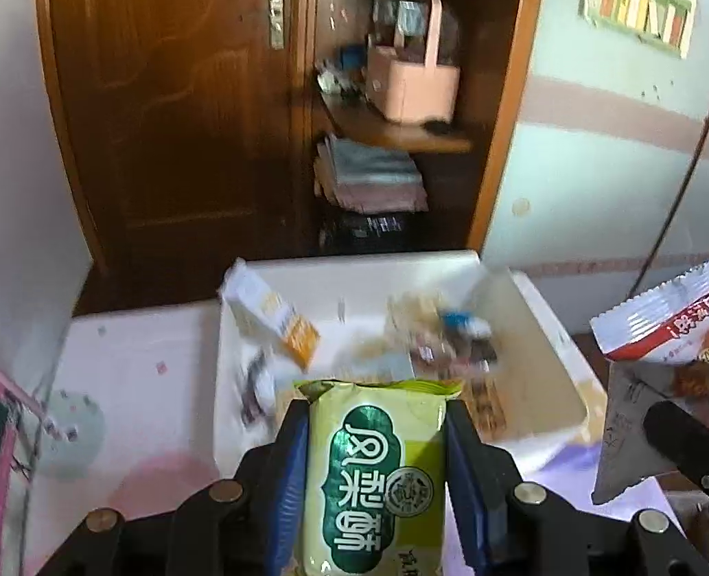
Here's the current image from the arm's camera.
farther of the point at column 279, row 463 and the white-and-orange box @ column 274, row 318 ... white-and-orange box @ column 274, row 318
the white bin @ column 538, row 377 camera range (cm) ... 39.2
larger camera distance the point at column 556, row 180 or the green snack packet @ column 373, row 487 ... point at column 556, row 180
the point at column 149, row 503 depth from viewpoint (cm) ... 32.2
